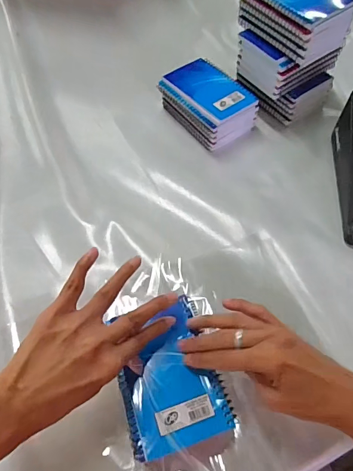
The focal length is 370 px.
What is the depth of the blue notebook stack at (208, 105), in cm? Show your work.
Edge pixels: (174, 69), (243, 135)
Physical size ≈ 14.7 cm
Size in the image = √((243 − 174)² + (135 − 69)²) = 95 px
Depth = focal length × physical size ÷ size in the image = 370 × 14.7 ÷ 95 = 57.3 cm
